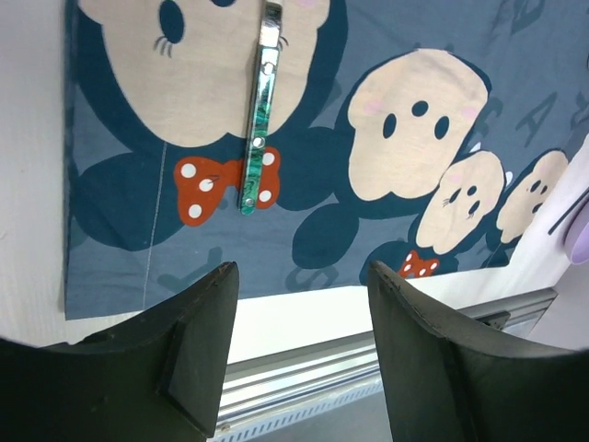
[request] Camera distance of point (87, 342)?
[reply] 7.1cm.
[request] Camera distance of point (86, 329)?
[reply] 25.8cm.
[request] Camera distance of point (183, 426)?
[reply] 8.3cm.
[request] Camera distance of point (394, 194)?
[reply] 34.3cm.
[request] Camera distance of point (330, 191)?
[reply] 30.2cm.
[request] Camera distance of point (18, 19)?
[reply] 15.7cm.
